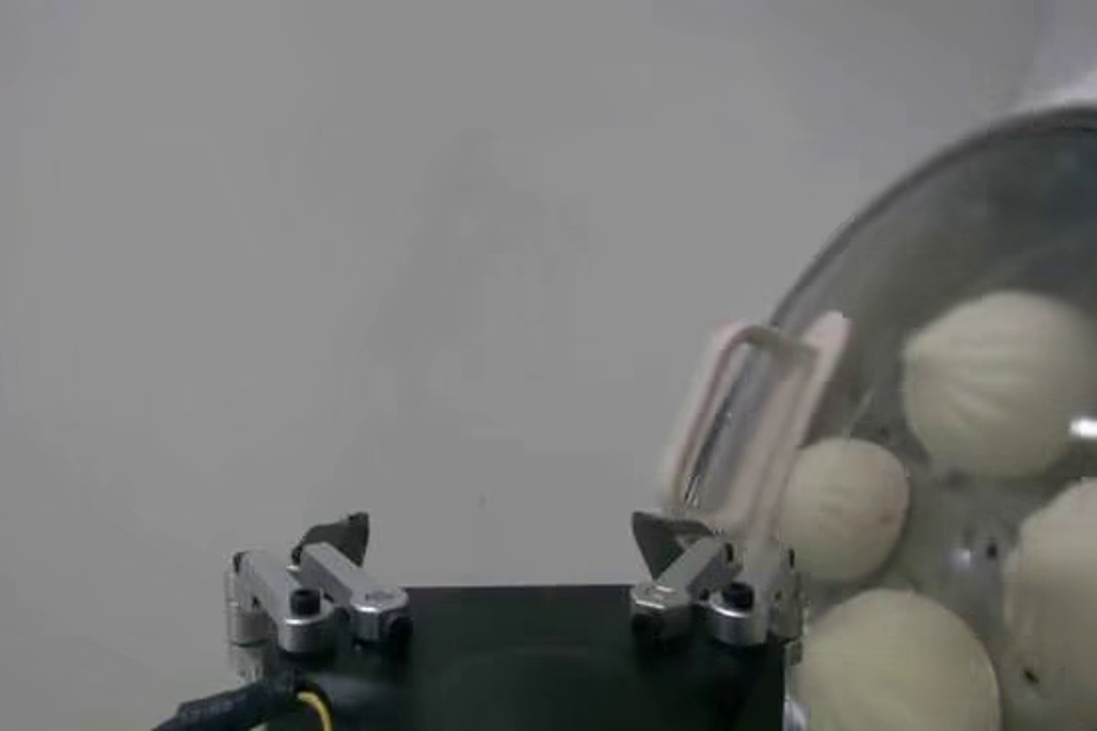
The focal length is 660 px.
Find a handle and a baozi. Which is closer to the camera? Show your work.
Handle: at (756, 420), depth ≈ 38.0 cm
Baozi: at (996, 376), depth ≈ 25.9 cm
Compare the depths: 25.9 < 38.0
Answer: baozi
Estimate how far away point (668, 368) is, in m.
0.606
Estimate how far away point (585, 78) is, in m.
0.629
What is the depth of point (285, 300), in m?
0.607
